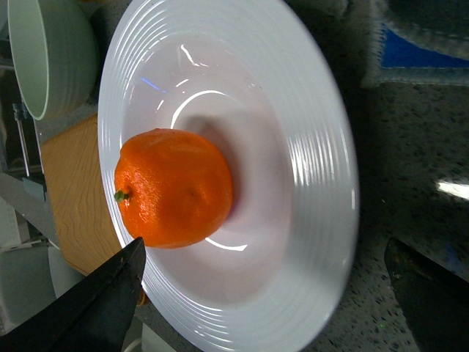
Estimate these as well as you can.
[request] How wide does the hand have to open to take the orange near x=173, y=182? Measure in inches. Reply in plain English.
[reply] To fit around the orange near x=173, y=182, the fingers should spread 2.6 inches.
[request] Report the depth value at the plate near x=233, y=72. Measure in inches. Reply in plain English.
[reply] Looking through the camera, the plate near x=233, y=72 is about 5.9 inches away.
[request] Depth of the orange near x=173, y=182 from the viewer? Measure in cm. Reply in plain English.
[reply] The orange near x=173, y=182 sits 14.7 centimeters from the camera.
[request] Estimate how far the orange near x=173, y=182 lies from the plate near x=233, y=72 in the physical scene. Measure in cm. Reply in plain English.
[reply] The actual distance between the plate near x=233, y=72 and the orange near x=173, y=182 is close to 6.4 centimeters.
